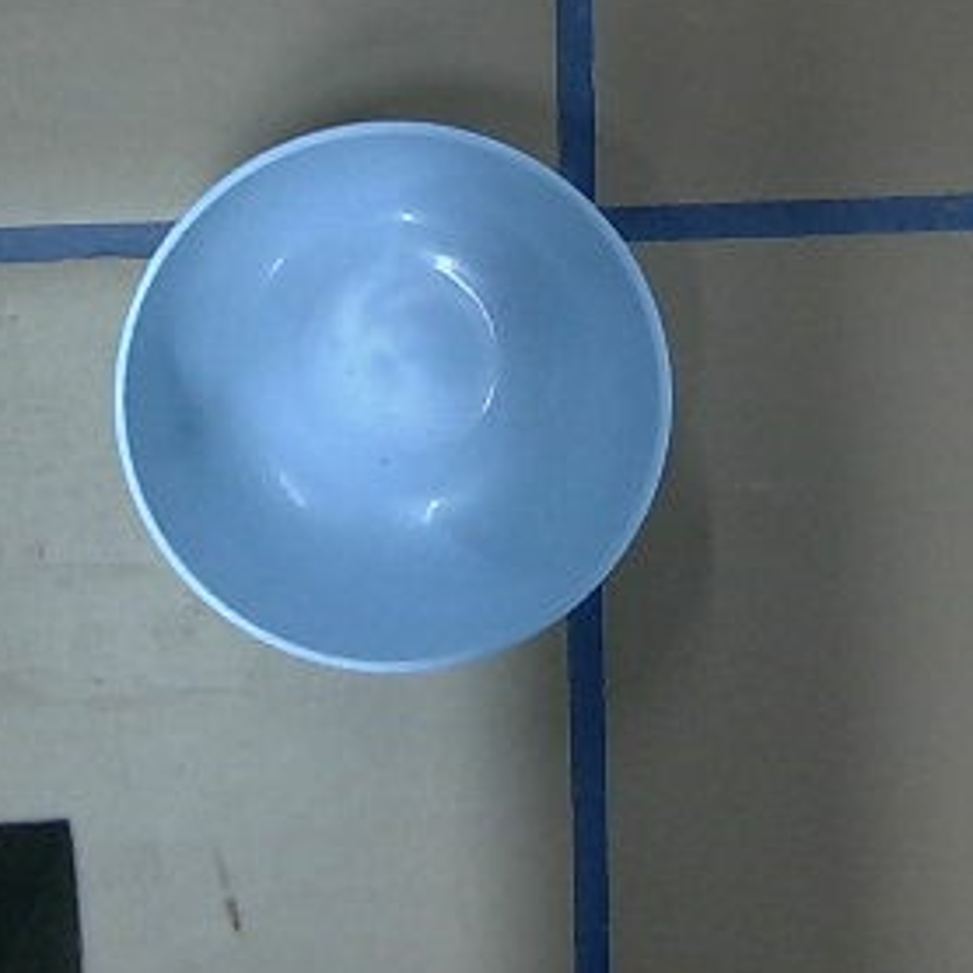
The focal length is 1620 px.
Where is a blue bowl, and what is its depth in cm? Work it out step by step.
Location: (393, 365)
Edges: (117, 397), (670, 397)
Size in pixels = 670 - 117 = 553 px
Actual size ≈ 14.2 cm
Distance = focal length × actual size / size in pixels = 1620 × 14.2 / 553 = 41.6 cm
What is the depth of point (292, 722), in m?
0.464
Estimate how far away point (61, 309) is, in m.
0.448
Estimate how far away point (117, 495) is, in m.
0.455
